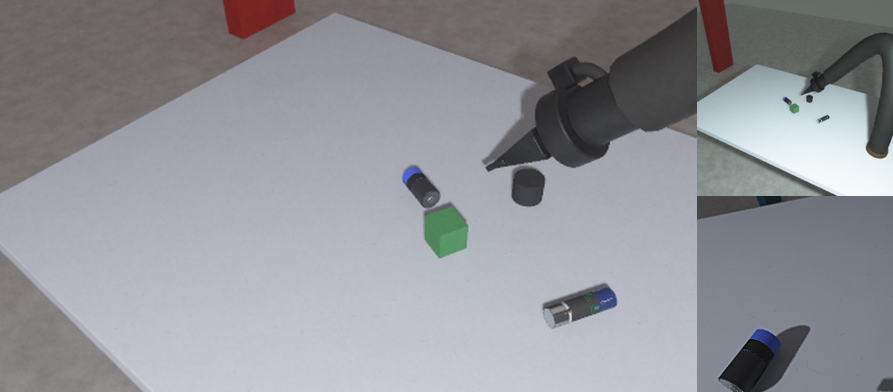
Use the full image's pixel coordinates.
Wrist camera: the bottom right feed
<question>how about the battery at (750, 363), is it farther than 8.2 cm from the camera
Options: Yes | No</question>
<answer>Yes</answer>
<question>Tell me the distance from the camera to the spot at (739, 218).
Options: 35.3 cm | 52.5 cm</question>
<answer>52.5 cm</answer>
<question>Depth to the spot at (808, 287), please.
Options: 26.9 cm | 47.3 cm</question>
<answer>26.9 cm</answer>
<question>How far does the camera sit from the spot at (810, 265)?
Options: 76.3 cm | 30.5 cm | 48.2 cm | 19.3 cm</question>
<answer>30.5 cm</answer>
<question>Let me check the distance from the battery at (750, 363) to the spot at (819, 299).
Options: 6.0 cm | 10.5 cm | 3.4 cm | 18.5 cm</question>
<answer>10.5 cm</answer>
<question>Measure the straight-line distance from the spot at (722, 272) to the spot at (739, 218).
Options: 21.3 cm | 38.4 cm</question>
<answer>21.3 cm</answer>
